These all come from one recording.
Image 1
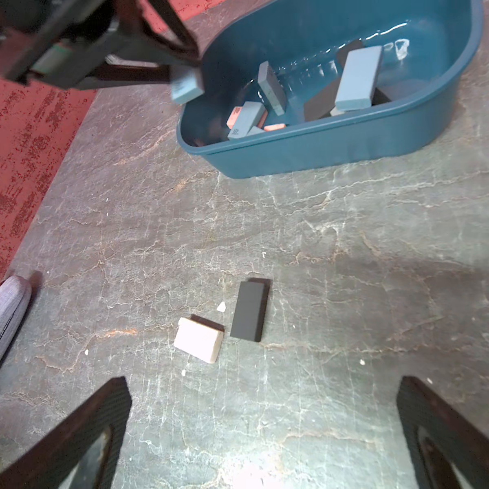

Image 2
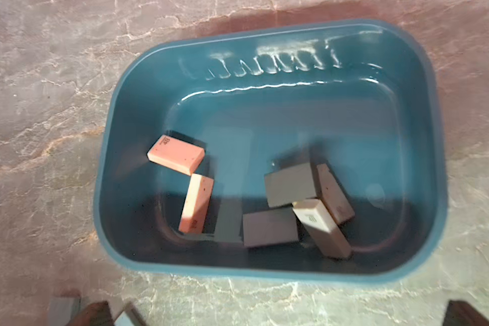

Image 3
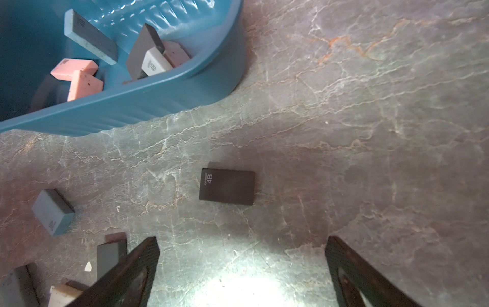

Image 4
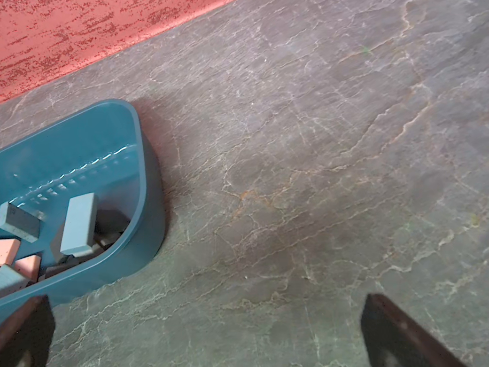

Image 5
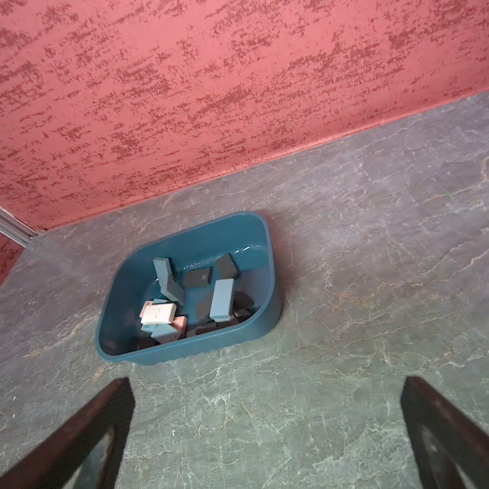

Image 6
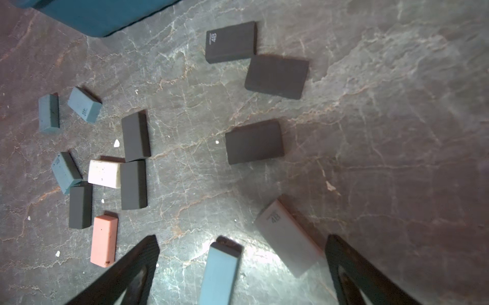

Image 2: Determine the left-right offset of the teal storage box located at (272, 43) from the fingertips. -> 0.5 centimeters left, approximately.
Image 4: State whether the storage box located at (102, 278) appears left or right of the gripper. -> The answer is left.
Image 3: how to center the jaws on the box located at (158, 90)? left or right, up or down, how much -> Correction is 5.4 centimeters left and 7.1 centimeters up.
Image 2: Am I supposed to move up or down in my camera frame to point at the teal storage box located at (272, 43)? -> I'd say up.
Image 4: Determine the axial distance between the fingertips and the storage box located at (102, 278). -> That'd be 11.8 centimeters.
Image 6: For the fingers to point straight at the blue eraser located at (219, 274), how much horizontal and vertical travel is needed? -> That's 1.8 centimeters left and 5.4 centimeters down.
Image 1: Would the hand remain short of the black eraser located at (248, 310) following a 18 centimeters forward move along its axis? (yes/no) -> no
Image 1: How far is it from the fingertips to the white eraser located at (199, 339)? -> roughly 15.8 centimeters
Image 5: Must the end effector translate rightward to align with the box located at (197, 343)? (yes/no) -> no
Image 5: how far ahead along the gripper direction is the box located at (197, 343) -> Approximately 16.0 centimeters.
